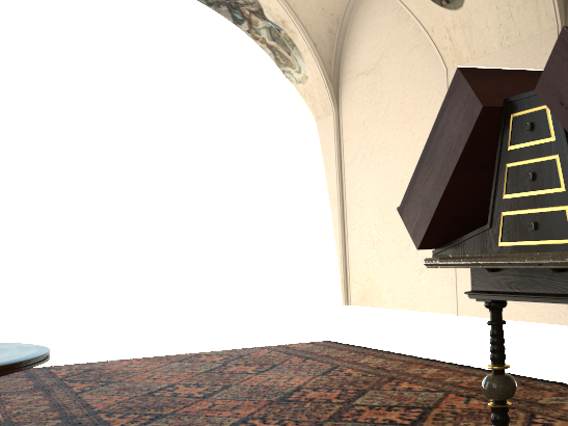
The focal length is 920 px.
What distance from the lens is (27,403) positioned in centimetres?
816

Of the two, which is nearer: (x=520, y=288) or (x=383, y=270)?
(x=520, y=288)

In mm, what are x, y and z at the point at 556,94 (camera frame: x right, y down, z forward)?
(946, -413, 3189)

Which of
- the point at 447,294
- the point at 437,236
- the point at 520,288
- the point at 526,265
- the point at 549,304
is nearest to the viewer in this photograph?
the point at 526,265

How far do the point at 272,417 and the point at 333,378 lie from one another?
192 cm

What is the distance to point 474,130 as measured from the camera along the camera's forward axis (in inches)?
146

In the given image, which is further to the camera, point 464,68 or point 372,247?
point 372,247

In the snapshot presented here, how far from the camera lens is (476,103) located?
3.67 m

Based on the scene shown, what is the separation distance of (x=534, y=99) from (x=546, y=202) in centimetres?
39

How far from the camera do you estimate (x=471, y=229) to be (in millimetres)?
4158

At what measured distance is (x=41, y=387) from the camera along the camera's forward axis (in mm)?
9215

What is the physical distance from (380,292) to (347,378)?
10089 millimetres

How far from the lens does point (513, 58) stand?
1390cm

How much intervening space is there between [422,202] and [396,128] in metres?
13.8

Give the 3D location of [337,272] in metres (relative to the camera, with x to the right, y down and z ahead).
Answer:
(1.20, 1.32, 20.30)

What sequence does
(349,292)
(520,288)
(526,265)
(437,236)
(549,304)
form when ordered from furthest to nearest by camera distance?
(349,292), (549,304), (437,236), (520,288), (526,265)

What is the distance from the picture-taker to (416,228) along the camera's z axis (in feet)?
13.6

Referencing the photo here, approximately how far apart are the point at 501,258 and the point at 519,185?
11.8 inches

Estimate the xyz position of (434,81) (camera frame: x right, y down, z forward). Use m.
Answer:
(2.66, -2.30, 16.31)

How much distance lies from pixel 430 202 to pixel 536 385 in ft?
13.2

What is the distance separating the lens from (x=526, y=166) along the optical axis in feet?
11.5

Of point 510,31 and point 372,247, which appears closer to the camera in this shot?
point 510,31

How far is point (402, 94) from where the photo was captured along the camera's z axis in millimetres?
17451
